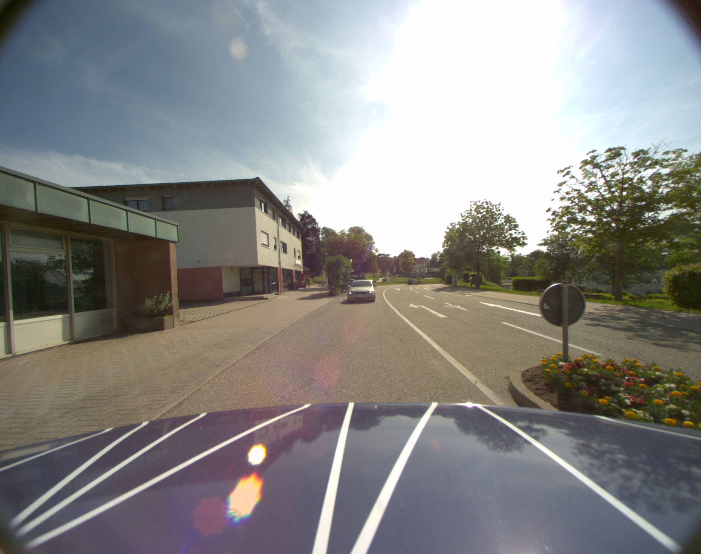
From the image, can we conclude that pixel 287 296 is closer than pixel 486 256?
Yes

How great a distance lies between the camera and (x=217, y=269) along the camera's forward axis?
1995 centimetres

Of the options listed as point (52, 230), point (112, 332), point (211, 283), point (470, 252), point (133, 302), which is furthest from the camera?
point (470, 252)

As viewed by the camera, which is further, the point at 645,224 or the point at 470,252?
the point at 470,252

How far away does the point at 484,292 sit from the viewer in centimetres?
2093

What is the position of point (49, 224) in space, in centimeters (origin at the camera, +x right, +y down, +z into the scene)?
(-603, -111, 491)

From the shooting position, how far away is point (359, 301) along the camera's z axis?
55.4 ft

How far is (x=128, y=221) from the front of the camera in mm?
6585

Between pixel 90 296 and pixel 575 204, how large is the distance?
17.7 metres

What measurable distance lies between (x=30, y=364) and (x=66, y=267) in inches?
91.5

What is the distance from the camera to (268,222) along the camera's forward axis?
2191cm

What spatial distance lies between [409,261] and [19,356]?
244 ft

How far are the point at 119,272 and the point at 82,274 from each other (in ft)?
2.56

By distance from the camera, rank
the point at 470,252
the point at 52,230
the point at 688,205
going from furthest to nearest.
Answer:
the point at 470,252, the point at 688,205, the point at 52,230

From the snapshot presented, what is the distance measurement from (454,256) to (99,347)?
34.3 m

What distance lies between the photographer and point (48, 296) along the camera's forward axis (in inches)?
245

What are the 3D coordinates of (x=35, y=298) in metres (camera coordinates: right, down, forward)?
(-7.64, 0.46, 5.94)

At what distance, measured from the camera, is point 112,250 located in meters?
7.43

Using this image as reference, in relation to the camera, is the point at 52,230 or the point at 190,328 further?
the point at 190,328

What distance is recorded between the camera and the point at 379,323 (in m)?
8.92

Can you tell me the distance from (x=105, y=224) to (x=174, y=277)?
265cm

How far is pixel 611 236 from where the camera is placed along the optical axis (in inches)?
395

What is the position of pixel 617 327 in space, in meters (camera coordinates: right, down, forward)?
(7.93, 1.43, 7.35)
